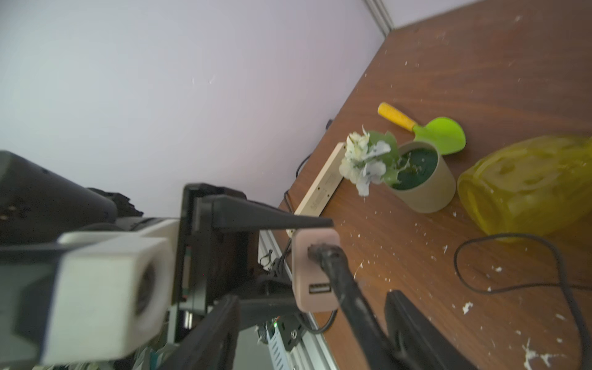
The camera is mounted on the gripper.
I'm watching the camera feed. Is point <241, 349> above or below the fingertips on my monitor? Below.
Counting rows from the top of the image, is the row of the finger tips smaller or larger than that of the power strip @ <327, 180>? Larger.
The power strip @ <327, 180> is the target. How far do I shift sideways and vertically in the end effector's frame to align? 4.8 cm right / 11.7 cm down.
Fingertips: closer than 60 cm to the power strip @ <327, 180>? Yep.
